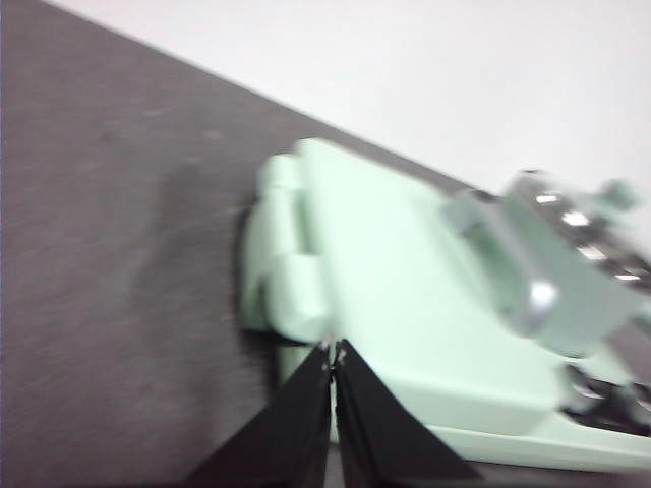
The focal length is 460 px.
<question>What's the camera depth reading for point [42, 412] (cm)? Roughly is fine. Reply in plain English.</question>
<answer>It's 22 cm away.</answer>
<question>Measure the straight-line distance from point [317, 166] to point [502, 390]. Report lengths in cm. Roughly is fine. Reply in plain English.</question>
<answer>Roughly 21 cm in a straight line.</answer>
<question>Camera distance of point [608, 322] (cm)? Roughly is fine. Reply in plain English.</question>
<answer>Estimated at 38 cm.</answer>
<question>the camera and point [502, 390] less than 20 cm apart? (yes/no)</question>
<answer>no</answer>
<question>Answer this for the image: point [258, 338] closer to the camera than point [317, 166]? (yes/no)</question>
<answer>yes</answer>
<question>how far away is point [584, 436] from the camera in this shot
Report lengths in cm. Roughly is fine. Reply in plain English.</question>
<answer>It's roughly 32 cm from the lens.</answer>
<question>Point [608, 322] is how far from point [42, 412] (cm)? Roughly is fine. Reply in plain English.</question>
<answer>Straight line: 40 cm.</answer>
<question>Please compute the straight-line distance between point [584, 436] and point [439, 453]. Report lengths in cm. Roughly is fine. Reply in plain English.</question>
<answer>It's about 30 cm.</answer>
